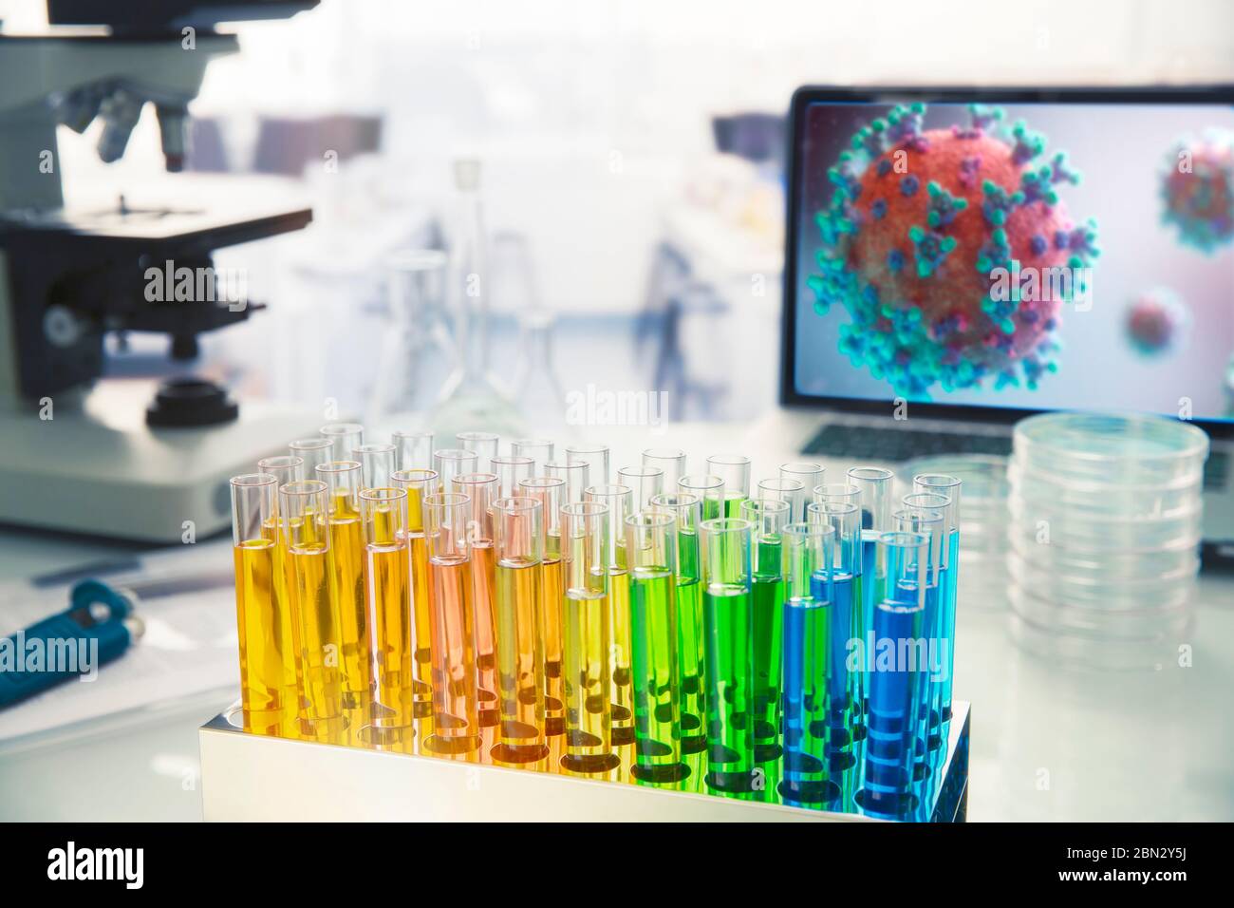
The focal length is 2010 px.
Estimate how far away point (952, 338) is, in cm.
103.0
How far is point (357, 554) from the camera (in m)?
0.75
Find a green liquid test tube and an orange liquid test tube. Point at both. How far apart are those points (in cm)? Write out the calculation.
Green liquid test tube: at (766, 633), depth ≈ 71.1 cm
Orange liquid test tube: at (551, 596), depth ≈ 72.6 cm
Offset in the image plane ≈ 7.8 cm
Depth offset = 72.6 − 71.1 = 1.5 cm
Total distance = √(offset in the image plane² + depth offset²) = √(7.8² + 1.5²) = 7.9 cm
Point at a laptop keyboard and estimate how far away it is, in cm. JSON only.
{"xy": [939, 444], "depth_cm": 117.0}
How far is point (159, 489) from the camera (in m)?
1.10
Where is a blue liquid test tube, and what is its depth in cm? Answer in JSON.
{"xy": [843, 635], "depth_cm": 71.2}
